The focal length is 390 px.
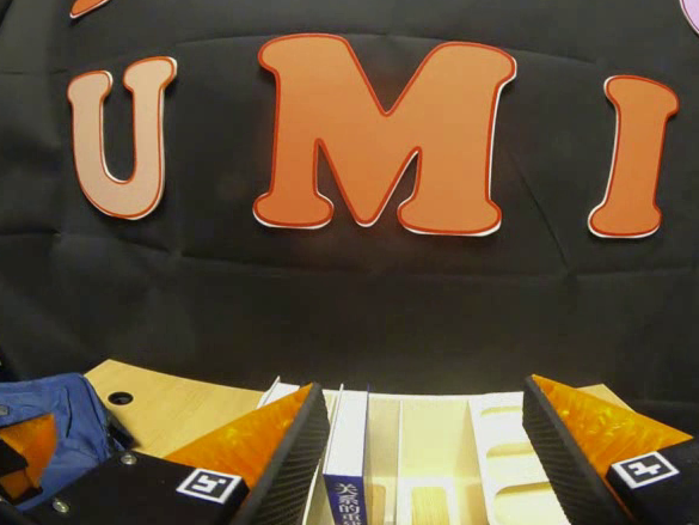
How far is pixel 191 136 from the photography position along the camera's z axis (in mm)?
512

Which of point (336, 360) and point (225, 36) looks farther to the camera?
point (336, 360)

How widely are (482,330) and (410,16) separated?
0.55 metres

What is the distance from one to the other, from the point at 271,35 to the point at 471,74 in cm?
28.9

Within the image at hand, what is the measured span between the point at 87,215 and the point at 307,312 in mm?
461

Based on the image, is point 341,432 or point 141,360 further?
point 141,360

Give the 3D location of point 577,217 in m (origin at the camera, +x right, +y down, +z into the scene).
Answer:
(0.329, -0.068, 0.486)

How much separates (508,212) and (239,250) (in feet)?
1.31

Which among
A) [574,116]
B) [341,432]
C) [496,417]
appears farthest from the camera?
[574,116]

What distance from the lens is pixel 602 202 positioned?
471mm

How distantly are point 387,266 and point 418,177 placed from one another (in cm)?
15.2

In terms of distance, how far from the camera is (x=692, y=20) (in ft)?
1.10

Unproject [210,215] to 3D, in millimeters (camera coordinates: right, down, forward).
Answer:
(-213, -74, 558)

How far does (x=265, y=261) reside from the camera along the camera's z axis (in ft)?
1.90

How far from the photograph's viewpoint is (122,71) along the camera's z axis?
1.611 feet

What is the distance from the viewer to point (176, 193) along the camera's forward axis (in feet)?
1.81

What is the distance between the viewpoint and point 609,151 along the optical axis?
0.44 meters

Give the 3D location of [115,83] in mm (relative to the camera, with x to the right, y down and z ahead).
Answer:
(-418, -320, 499)

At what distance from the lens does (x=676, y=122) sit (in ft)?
1.34

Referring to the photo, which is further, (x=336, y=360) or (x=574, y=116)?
(x=336, y=360)

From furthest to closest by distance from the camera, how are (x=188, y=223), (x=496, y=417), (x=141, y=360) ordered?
(x=141, y=360), (x=188, y=223), (x=496, y=417)

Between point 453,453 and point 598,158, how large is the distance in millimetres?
504

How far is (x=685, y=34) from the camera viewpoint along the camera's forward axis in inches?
13.82
